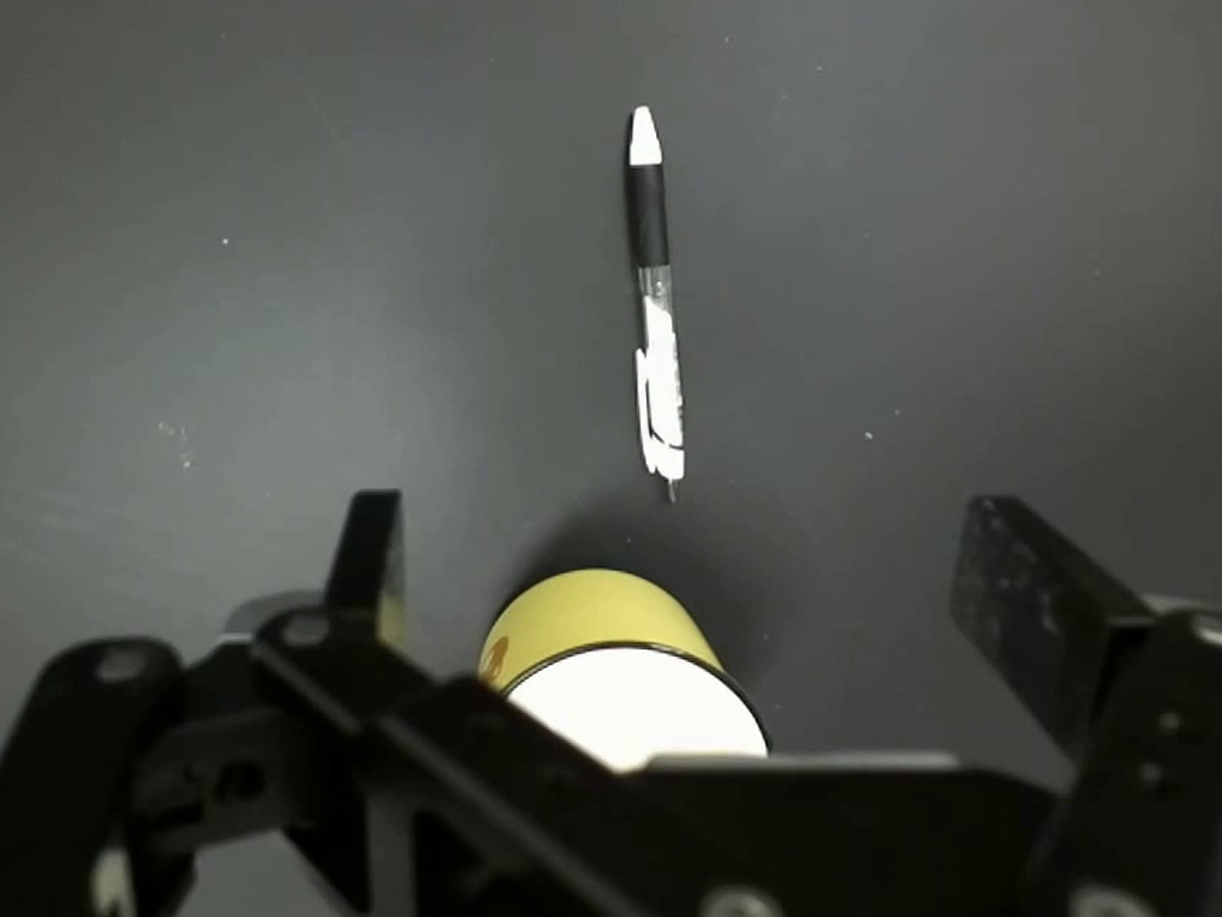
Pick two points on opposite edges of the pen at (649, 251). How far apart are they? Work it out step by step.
Actual span ≈ 13.3 cm
Opposite edges: (641, 106), (664, 479)
Span in the image = √((664 − 641)² + (479 − 106)²) = 374 px
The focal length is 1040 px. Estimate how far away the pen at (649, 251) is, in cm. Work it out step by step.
Depth = focal length × actual span / span in the image = 1040 × 13.3 / 374 = 37.0 cm
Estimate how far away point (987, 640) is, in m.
0.15
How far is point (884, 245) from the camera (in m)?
0.37
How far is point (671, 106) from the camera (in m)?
0.36
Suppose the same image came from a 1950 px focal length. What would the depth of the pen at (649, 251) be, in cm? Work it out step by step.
Depth = focal length × actual span / span in the image = 1950 × 13.3 / 374 = 69.3 cm
